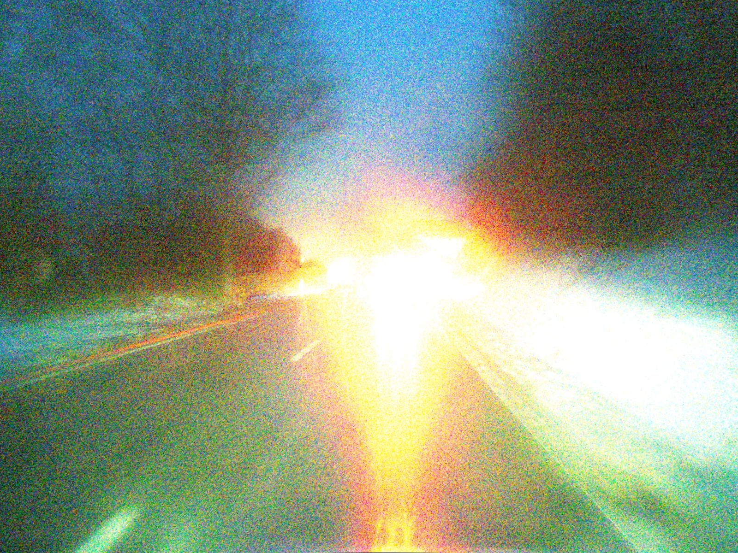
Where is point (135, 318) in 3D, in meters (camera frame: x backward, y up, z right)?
(-21.03, -1.13, -6.54)

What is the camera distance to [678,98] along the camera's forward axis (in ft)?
55.6

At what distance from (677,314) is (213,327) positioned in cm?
1194

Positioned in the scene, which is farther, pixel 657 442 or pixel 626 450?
pixel 657 442

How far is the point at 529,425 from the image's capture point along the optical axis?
7.65m

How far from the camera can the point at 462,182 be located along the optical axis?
4266 centimetres

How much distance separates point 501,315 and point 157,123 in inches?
527

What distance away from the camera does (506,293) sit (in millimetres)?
31225

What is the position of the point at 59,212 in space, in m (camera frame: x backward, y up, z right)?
(-19.14, 1.56, -7.89)

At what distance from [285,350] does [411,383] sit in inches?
157

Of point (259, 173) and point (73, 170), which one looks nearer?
point (73, 170)

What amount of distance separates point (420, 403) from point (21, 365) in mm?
5749

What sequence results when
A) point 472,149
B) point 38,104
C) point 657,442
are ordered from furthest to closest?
1. point 472,149
2. point 38,104
3. point 657,442

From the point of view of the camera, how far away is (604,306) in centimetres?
1580

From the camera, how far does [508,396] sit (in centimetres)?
947

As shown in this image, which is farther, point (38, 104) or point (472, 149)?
point (472, 149)

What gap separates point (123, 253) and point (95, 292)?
174 inches

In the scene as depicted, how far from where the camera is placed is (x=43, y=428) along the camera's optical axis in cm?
714

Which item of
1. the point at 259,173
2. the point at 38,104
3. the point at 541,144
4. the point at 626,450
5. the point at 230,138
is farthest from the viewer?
the point at 259,173

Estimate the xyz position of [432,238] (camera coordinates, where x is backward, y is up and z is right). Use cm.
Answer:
(-7395, 356, 632)

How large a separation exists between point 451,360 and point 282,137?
16.8 m

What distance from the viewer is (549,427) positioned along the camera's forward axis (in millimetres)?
7495

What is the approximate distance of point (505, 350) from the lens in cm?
1387
